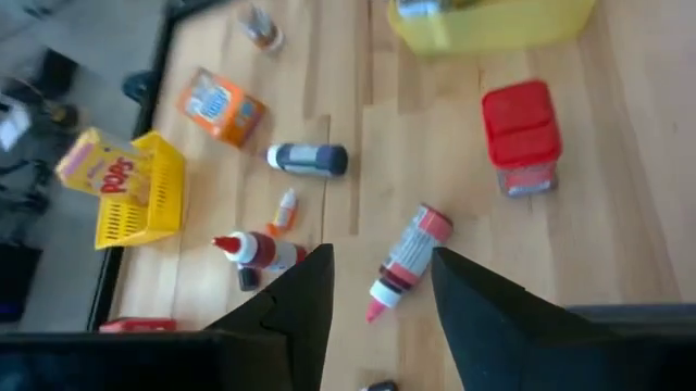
the small bottle at x=320, y=161 width estimate ... 3.3 cm.
depth at the small bottle at x=320, y=161 ... 38.4 cm.
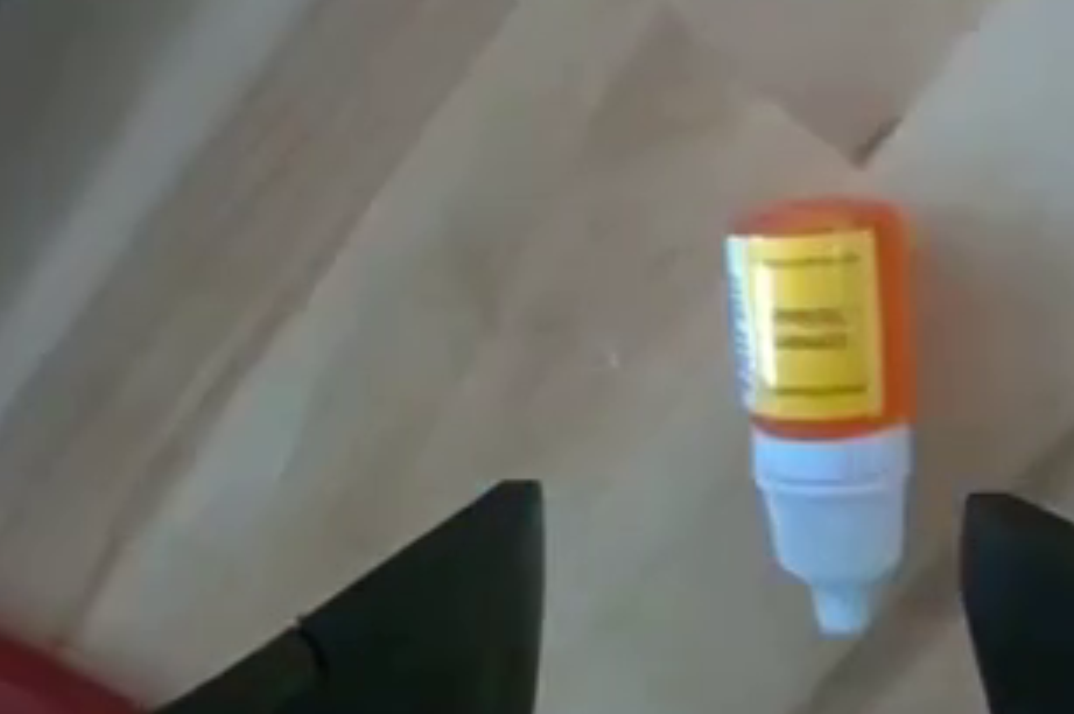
the white cap at x=834, y=481 width estimate ... 1.5 cm.
depth at the white cap at x=834, y=481 ... 12.4 cm.
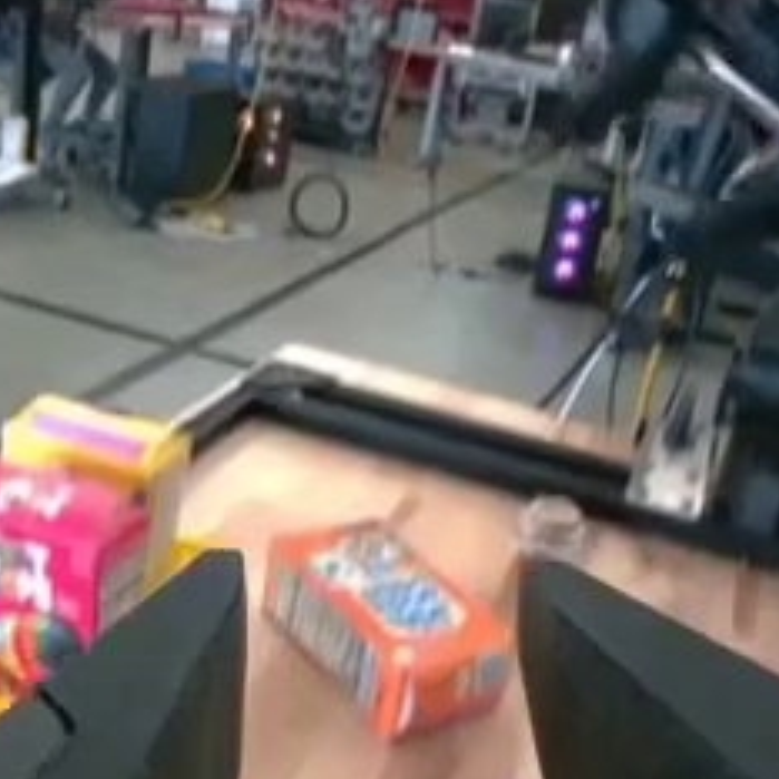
the orange cereal box width estimate ... 6.8 cm.
depth at the orange cereal box ... 47.7 cm.
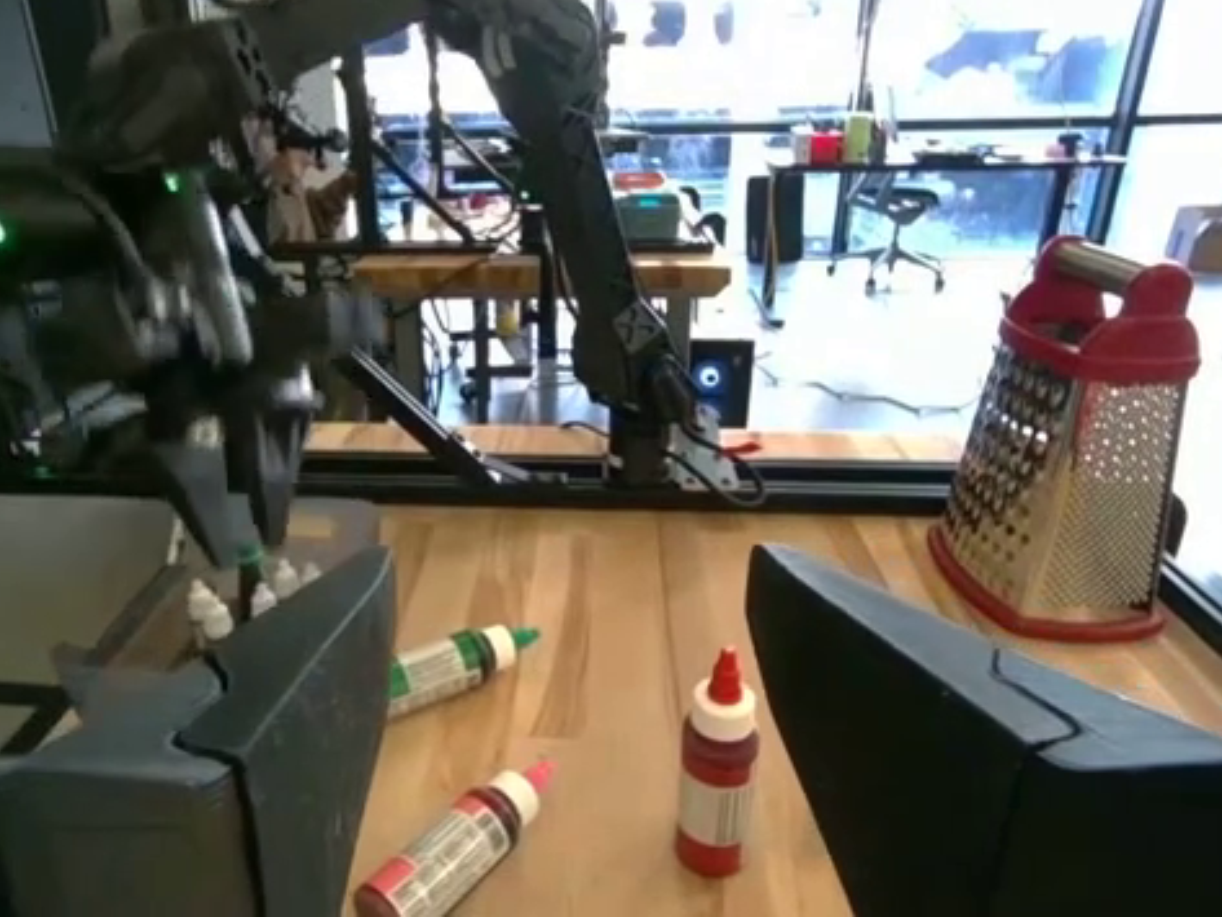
depth at the red-handled grater ... 54.1 cm.
